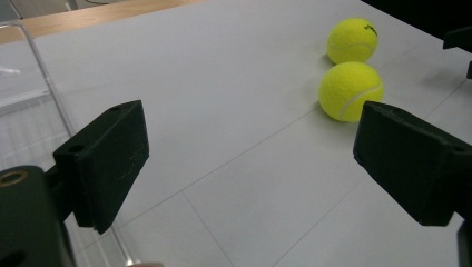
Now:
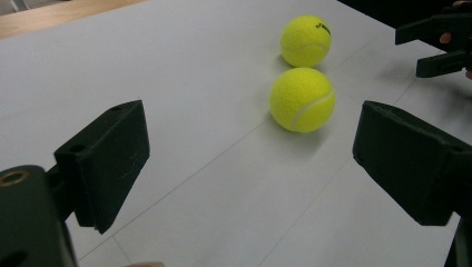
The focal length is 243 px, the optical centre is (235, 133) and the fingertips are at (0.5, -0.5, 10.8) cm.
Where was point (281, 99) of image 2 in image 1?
[332, 88]
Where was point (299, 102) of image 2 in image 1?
[350, 90]
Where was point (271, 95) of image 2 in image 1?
[321, 85]
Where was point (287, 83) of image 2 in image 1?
[340, 74]
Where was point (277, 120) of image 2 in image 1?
[325, 109]
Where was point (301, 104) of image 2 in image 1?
[352, 92]
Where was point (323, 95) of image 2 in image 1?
[373, 86]
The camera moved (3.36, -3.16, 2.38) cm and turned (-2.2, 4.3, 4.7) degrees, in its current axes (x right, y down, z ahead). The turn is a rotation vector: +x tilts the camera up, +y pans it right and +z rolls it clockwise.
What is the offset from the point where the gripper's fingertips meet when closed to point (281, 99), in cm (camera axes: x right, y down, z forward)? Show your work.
Match in image 1: (332, 88)
Lens distortion: small
Corrected for the turn = (332, 88) rotated by (2.2, -4.3, -4.7) degrees = (308, 73)
Disparity in x = 308 - 281 = 27 px
Pixels from centre = 308 - 235 = 73 px
Depth = (focal length * move right - pixels from centre * move ahead) / disparity = (243 * 3.36 - 73 * 2.38) / 27 = (816.48 - 173.74) / 27 = 642.74 / 27 = 23.8 cm
Right of the camera = (x - centre x) * depth / focal length = (281 - 235) * 23.8 / 243 = 4.5 cm
Down from the camera = (y - centre y) * depth / focal length = (99 - 133) * 23.8 / 243 = -3.3 cm
From the fingertips = (right, down, depth) - fingertips = (4.5, -3.3, 23.8) - (0.5, -0.5, 10.8) = (4.0, -2.8, 13.0) cm
Between the fingers? no
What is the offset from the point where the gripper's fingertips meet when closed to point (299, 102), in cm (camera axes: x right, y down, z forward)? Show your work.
Match in image 1: (350, 90)
Lens distortion: small
Corrected for the turn = (350, 90) rotated by (2.2, -4.3, -4.7) degrees = (325, 73)
Disparity in y = 73 - 102 = -29 px
Pixels from centre = 73 - 133 = -60 px
Depth = (focal length * move down - pixels from centre * move ahead) / disparity = (243 * (-3.16) - (-60) * 2.38) / (-29) = (-767.88 - (-142.8)) / (-29) = -625.08 / (-29) = 21.6 cm
Right of the camera = (x - centre x) * depth / focal length = (299 - 235) * 21.6 / 243 = 5.7 cm
Down from the camera = (y - centre y) * depth / focal length = (102 - 133) * 21.6 / 243 = -2.8 cm
From the fingertips = (right, down, depth) - fingertips = (5.7, -2.8, 21.6) - (0.5, -0.5, 10.8) = (5.2, -2.3, 10.8) cm
Between the fingers? no
